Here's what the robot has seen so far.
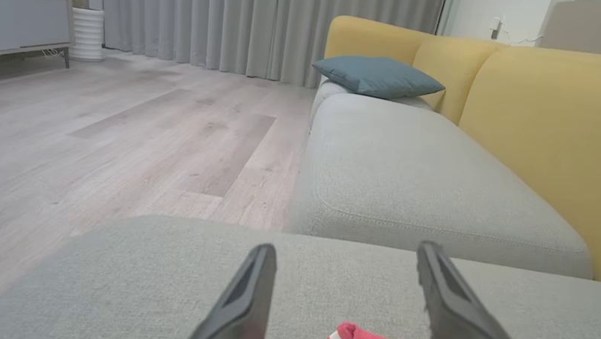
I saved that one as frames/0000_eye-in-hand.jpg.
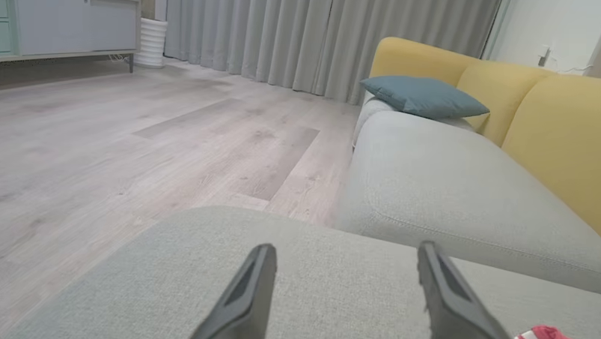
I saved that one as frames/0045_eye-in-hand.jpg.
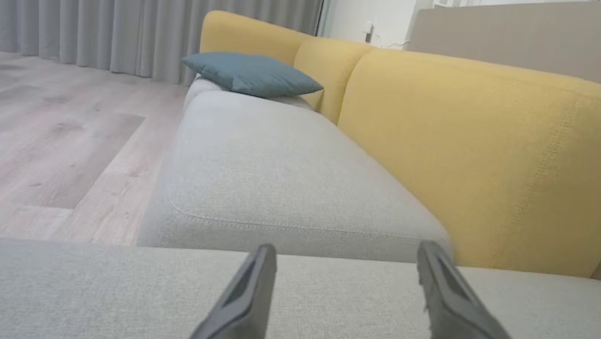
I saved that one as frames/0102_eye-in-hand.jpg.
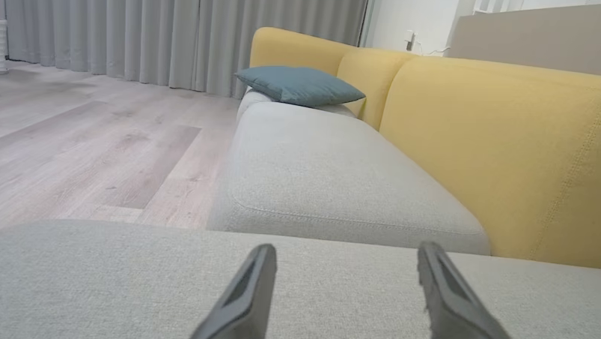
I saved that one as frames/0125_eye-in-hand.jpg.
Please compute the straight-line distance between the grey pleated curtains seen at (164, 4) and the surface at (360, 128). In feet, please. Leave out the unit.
9.3
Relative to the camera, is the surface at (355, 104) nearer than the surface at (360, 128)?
No
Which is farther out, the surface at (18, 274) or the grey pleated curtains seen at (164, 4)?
grey pleated curtains seen at (164, 4)
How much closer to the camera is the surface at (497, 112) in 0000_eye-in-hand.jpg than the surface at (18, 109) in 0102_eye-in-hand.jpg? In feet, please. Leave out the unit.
2.4
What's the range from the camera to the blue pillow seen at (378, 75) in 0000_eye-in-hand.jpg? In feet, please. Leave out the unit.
5.5
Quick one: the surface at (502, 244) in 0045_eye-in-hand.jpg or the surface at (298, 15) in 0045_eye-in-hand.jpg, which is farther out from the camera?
surface at (298, 15) in 0045_eye-in-hand.jpg
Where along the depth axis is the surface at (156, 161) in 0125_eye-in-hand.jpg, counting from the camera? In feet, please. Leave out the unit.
5.7
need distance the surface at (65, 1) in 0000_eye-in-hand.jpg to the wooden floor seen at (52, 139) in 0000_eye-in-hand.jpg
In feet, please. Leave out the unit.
5.0
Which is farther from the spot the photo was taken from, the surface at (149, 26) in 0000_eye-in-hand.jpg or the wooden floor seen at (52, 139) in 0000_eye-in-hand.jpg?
surface at (149, 26) in 0000_eye-in-hand.jpg
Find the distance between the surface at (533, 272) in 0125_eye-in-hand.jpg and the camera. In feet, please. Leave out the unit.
1.6
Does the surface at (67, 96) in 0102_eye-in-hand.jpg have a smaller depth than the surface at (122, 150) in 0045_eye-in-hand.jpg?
No
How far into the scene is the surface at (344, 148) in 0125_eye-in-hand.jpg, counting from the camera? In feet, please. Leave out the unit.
3.2
